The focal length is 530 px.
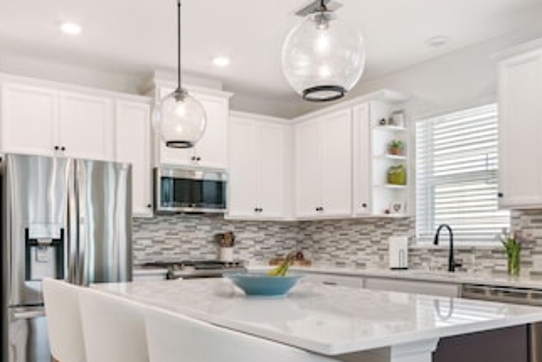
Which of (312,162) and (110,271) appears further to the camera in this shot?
(312,162)

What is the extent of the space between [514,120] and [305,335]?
284cm

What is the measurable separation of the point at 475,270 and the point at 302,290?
2.20m

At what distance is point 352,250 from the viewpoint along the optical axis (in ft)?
17.2

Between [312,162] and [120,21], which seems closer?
[120,21]

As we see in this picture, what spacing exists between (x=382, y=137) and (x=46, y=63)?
297 cm

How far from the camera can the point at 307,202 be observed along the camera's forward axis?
5.35m

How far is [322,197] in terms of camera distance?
17.0 ft

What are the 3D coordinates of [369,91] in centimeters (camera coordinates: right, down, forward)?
(96, -85, 539)

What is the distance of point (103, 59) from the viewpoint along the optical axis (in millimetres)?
4621

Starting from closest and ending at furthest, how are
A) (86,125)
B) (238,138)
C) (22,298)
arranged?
(22,298)
(86,125)
(238,138)

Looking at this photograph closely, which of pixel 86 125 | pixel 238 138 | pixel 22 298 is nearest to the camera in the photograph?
pixel 22 298

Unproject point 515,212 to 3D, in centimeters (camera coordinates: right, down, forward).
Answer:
(177, 24, 388)

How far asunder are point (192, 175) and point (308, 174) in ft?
3.97

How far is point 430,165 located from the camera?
4.63 metres

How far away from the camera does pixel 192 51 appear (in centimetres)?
444

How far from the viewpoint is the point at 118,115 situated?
461 cm

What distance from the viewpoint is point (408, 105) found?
4.86 meters

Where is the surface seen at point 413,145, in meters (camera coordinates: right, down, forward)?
(1.24, -0.29, 4.76)

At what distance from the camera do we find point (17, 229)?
11.8 feet

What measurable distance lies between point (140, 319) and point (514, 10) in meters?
3.27

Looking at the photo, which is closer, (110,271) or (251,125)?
(110,271)

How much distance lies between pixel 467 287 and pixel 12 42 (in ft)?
12.4
